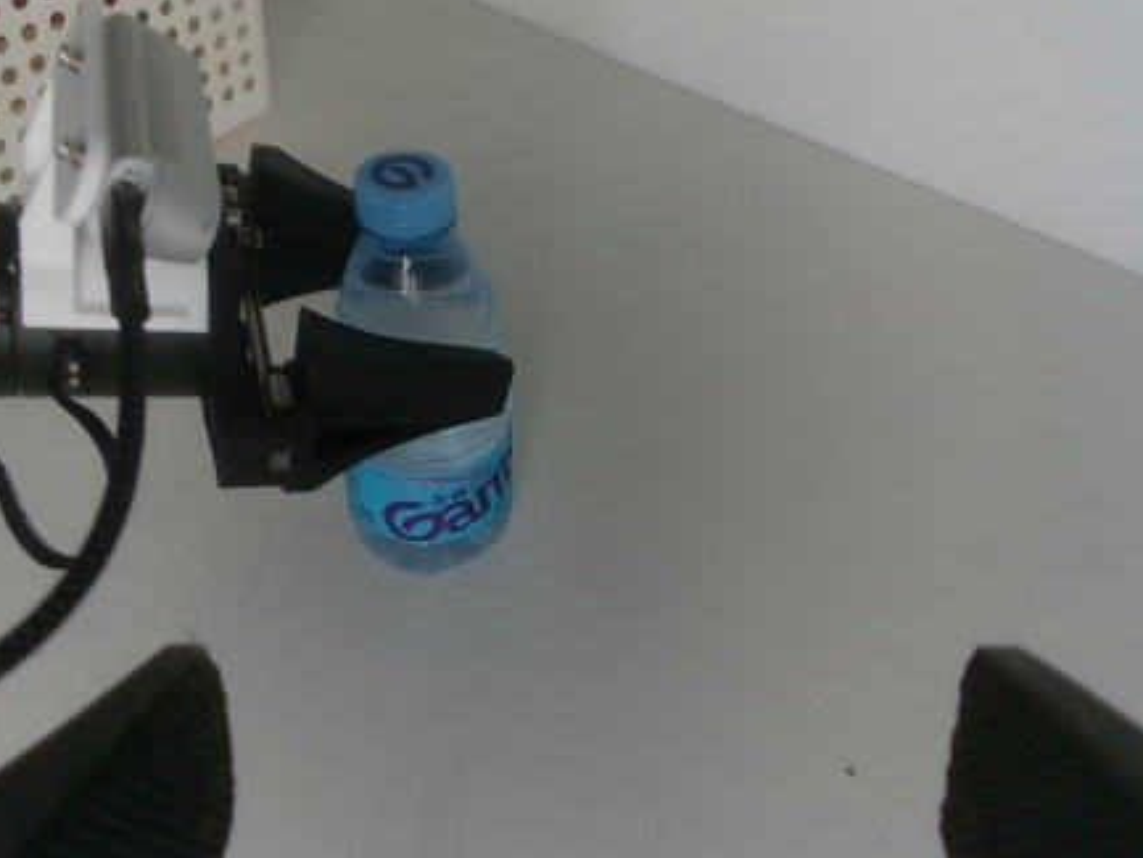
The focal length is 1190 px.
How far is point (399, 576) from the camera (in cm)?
46.6
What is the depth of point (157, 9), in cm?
61.6
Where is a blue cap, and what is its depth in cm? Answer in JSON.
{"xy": [407, 186], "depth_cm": 36.4}
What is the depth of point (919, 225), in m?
0.651
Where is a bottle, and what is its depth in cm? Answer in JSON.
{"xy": [431, 495], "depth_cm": 42.7}
